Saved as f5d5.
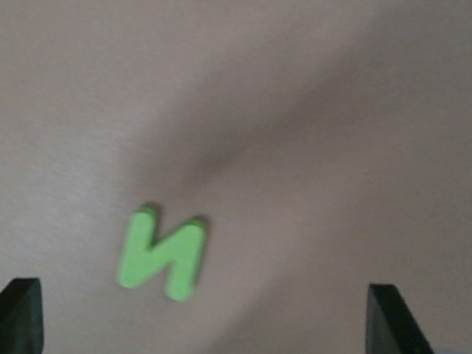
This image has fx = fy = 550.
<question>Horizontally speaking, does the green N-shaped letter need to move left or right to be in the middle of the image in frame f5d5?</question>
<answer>right</answer>
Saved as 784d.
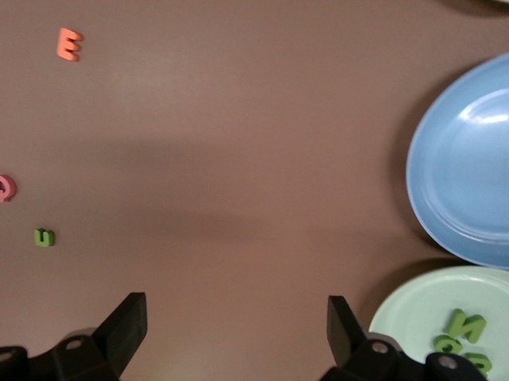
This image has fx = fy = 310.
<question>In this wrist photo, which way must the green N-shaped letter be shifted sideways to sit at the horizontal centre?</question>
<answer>left</answer>
